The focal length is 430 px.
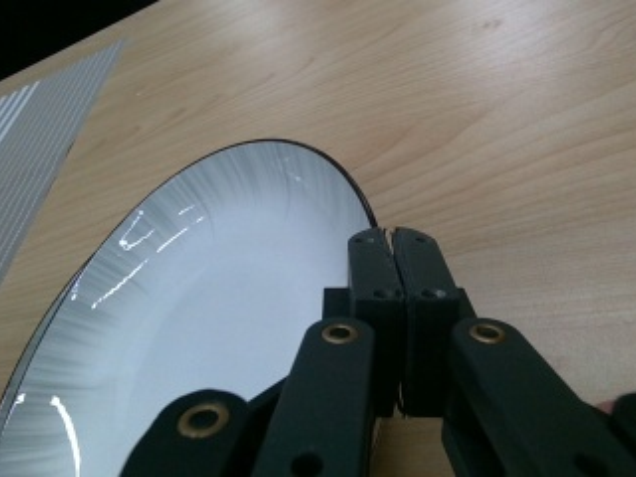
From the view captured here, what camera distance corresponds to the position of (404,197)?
8.19 inches

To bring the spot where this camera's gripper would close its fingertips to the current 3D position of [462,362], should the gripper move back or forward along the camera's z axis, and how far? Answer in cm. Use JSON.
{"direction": "back", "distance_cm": 4.5}

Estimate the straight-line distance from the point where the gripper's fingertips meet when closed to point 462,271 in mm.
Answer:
76

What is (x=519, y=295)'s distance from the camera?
0.520ft

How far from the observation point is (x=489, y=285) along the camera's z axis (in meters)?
0.166

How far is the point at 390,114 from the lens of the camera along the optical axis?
24.2 cm

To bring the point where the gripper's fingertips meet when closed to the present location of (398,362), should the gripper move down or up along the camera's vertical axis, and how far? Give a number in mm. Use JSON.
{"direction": "down", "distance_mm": 17}

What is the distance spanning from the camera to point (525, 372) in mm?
59

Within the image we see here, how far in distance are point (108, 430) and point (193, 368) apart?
0.046 metres

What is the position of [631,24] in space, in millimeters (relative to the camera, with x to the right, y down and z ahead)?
(152, -104, 196)

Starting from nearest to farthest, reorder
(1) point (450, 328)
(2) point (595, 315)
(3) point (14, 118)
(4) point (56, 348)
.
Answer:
(1) point (450, 328)
(2) point (595, 315)
(4) point (56, 348)
(3) point (14, 118)

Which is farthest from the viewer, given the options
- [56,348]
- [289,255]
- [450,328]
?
[56,348]

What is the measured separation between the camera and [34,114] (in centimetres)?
51.9

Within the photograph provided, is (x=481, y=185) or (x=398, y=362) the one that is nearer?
(x=398, y=362)

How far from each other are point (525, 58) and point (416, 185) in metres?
0.092

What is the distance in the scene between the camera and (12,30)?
1.327m

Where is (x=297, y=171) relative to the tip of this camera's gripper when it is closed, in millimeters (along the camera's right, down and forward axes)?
(-26, -33, 62)

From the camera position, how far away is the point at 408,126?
23.1 centimetres

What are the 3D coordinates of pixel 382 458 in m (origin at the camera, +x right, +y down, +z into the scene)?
(0.023, 0.078, 0.152)

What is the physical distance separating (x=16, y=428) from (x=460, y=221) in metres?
0.205

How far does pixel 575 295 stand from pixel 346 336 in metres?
0.117

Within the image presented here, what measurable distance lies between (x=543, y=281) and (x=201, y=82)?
1.038 feet

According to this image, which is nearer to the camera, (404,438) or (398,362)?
(398,362)

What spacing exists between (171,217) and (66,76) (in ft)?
1.453

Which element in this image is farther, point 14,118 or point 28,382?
point 14,118

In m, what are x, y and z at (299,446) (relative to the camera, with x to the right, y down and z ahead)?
(-0.002, 0.023, 0.049)

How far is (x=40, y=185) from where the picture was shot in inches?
15.99
